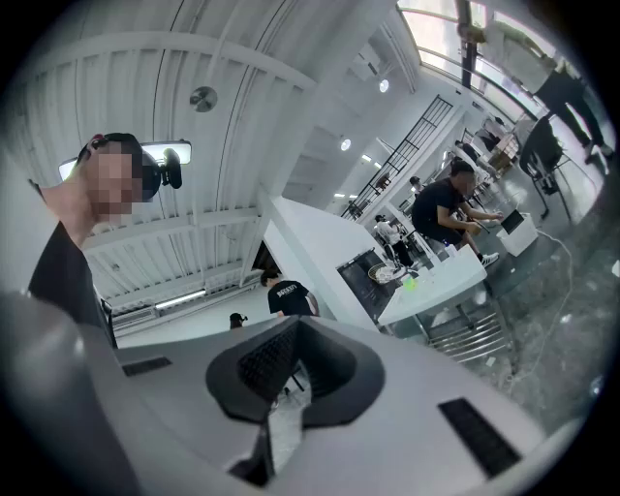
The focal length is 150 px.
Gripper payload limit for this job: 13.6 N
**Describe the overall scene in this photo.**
A tilted fisheye view shows a bright, white industrial-style interior with a beamed ceiling, a white table and several people. One person wearing a dark cap is close to the camera on the left, with their face pixelated, while others sit, stand or work further back. A grey and black piece of equipment fills the bottom of the view.

**Estimate the camera's range to the point at <410, 284>. Answer in a sentence.**
In this image, the depth of the point at <410, 284> is roughly 1.0 m.

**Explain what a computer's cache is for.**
A cache keeps frequently used data close at hand so that it can be accessed more quickly.

**Give the depth of point <235, 286> relative to the camera. Tell me briefly.**
The camera is separated from point <235, 286> by 4.4 m.

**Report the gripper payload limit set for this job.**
13.6 N

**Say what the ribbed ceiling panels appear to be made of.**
Painted corrugated metal

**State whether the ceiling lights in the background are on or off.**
On

